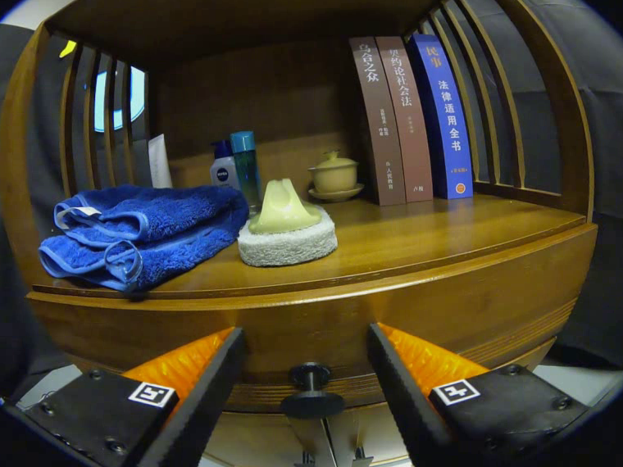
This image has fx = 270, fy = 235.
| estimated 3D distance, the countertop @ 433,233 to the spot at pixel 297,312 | 0.129 m. |
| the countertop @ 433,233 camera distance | 0.195 m. |
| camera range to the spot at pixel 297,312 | 0.132 m. |
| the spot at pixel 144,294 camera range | 0.146 m. |
